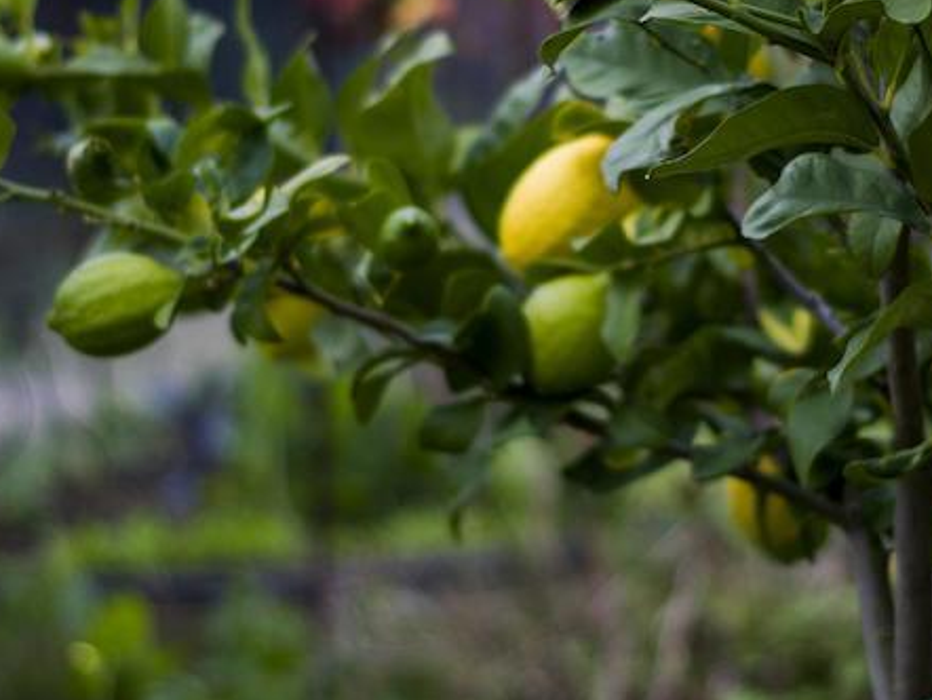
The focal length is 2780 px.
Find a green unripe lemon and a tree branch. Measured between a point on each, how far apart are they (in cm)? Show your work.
Green unripe lemon: pixel (114, 304), depth ≈ 117.9 cm
Tree branch: pixel (907, 507), depth ≈ 120.0 cm
Gap in the image plane ≈ 34.9 cm
Depth gap = 120.0 - 117.9 = 2.1 cm
Straight-line distance = sqrt(gap in the image plane^2 + depth gap^2) = sqrt(34.9^2 + 2.1^2) = 35.0 cm
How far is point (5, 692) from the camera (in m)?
3.059
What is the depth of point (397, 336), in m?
1.242
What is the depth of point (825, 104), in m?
1.017
